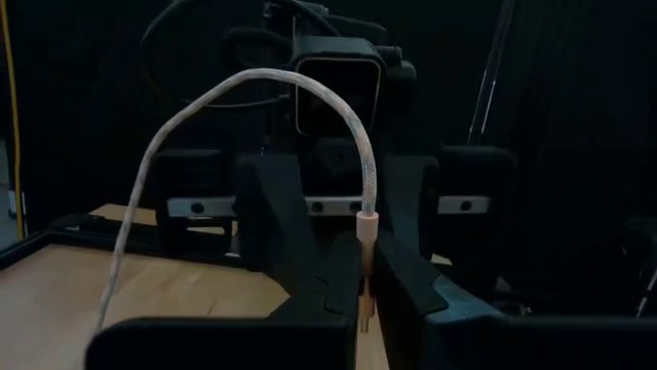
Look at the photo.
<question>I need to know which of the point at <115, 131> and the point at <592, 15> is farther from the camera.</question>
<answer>point at <115, 131></answer>
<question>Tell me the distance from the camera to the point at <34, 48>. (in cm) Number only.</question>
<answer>105</answer>
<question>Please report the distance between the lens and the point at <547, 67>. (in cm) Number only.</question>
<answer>57</answer>
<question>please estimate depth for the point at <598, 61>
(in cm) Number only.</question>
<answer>56</answer>
